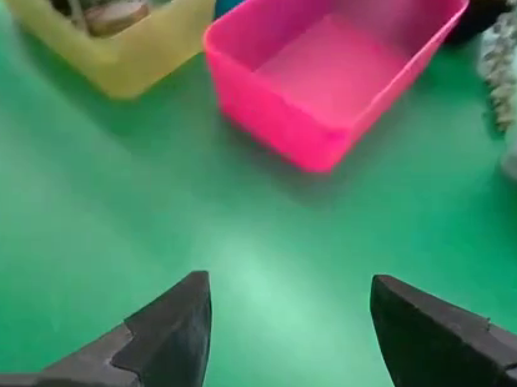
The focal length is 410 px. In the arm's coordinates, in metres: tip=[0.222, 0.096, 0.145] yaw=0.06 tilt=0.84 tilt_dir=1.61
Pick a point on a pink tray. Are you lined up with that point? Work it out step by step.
Pink tray: at (319, 55)
Where the gripper would land if it went straight down: (266, 366)
Gap right in the picture: about 0.049 m
Gap up in the picture: about 0.264 m
Picture right, in the arm's axes = (cos(yaw), sin(yaw)) = (cos(0.06), sin(0.06)) = (0.998, 0.060)
Picture up, in the arm's axes = (-sin(yaw), cos(yaw)) = (-0.060, 0.998)
Move = gap right * picture right + gap up * picture up = 0.049 * (0.998, 0.060) + 0.264 * (-0.060, 0.998) = (0.033, 0.266) m
New position = tip + move = (0.222, 0.096) + (0.033, 0.266) = (0.255, 0.362) m
Distance to move = sqrt(0.033^2 + 0.266^2) = 0.268 m
Lined up (within 0.02 m)? 0.268 >= 0.02, so no
